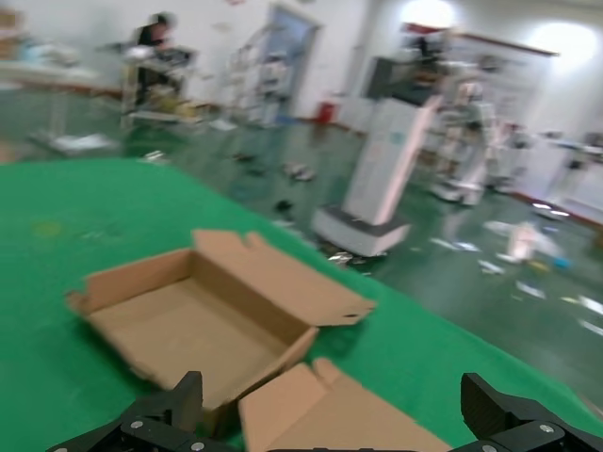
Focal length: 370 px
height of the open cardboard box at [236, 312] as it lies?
5 cm
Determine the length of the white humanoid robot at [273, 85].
117 cm
